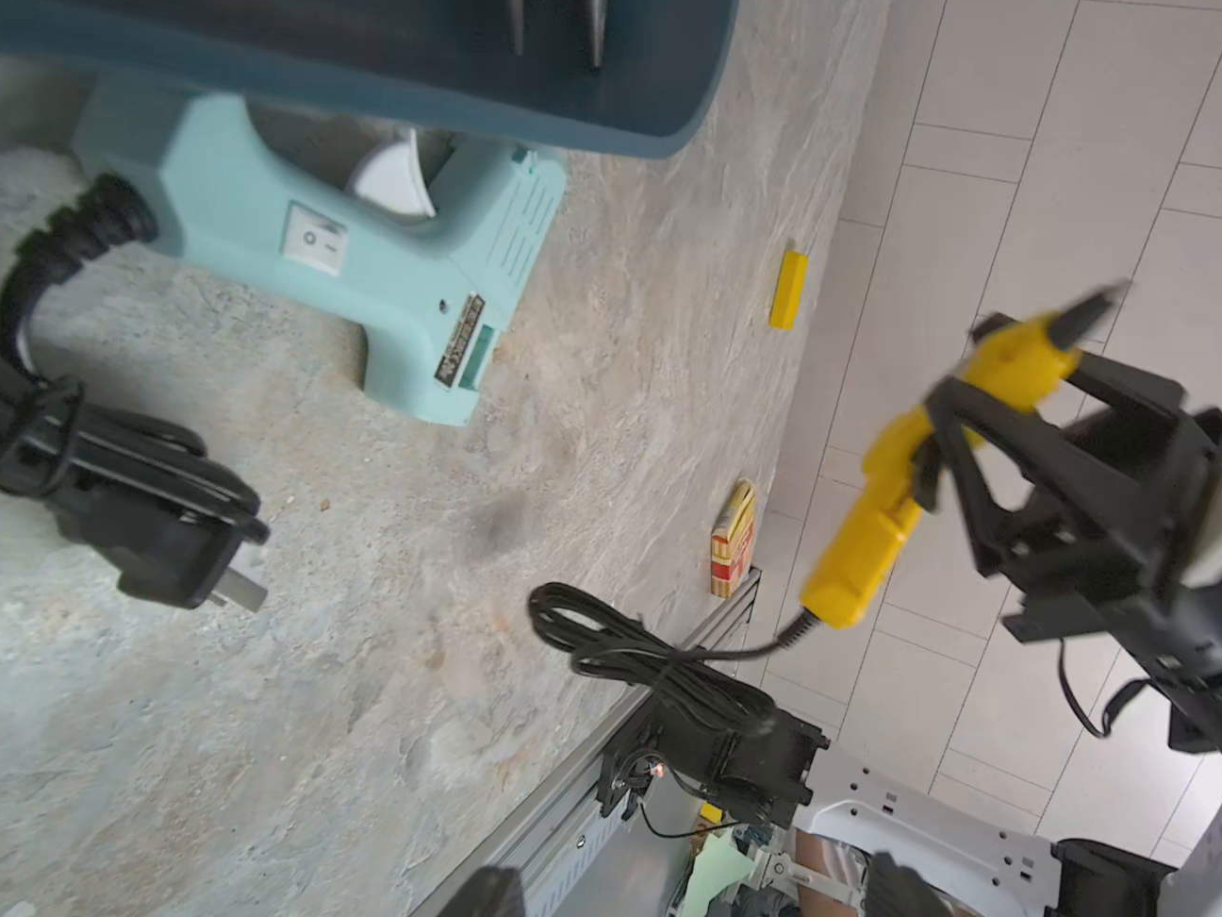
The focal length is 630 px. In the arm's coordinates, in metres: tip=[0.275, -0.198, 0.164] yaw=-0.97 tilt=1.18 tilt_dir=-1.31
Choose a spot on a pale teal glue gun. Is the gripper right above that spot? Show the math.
Pale teal glue gun: pixel (428, 279)
Where the gripper would land: (126, 599)
Offset right in the picture ≈ 0.095 m
Offset up in the picture ≈ 0.026 m
Picture right, in the arm's axes = (cos(yaw), sin(yaw)) = (cos(-0.97), sin(-0.97)) = (0.565, -0.825)
Picture up, in the arm's axes = (-sin(yaw), cos(yaw)) = (0.825, 0.565)
Move = offset right × picture right + offset up × picture up = 0.095 × (0.565, -0.825) + 0.026 × (0.825, 0.565) = (0.075, -0.064) m
Goal = tip + move = (0.275, -0.198) + (0.075, -0.064) = (0.350, -0.262) m
Length of the move = √(0.075² + (-0.064)²) = 0.099 m
Lined up (within 0.02 m)? 0.099 ≥ 0.02, so no
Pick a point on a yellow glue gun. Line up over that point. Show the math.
Yellow glue gun: pixel (1025, 358)
Where the gripper would land: (126, 599)
Offset right in the picture ≈ 0.235 m
Offset up in the picture ≈ -0.034 m, ignoring height (the point only appears above the landing spot because of the viewpoint)
Picture right, in the arm's axes = (cos(yaw), sin(yaw)) = (cos(-0.97), sin(-0.97)) = (0.565, -0.825)
Picture up, in the arm's axes = (-sin(yaw), cos(yaw)) = (0.825, 0.565)
Move = offset right × picture right + offset up × picture up = 0.235 × (0.565, -0.825) + (-0.034) × (0.825, 0.565) = (0.105, -0.213) m
Goal = tip + move = (0.275, -0.198) + (0.105, -0.213) = (0.380, -0.411) m
Length of the move = √(0.105² + (-0.213)²) = 0.237 m
Lined up to begin with (within 0.02 m)? 0.237 ≥ 0.02, so no
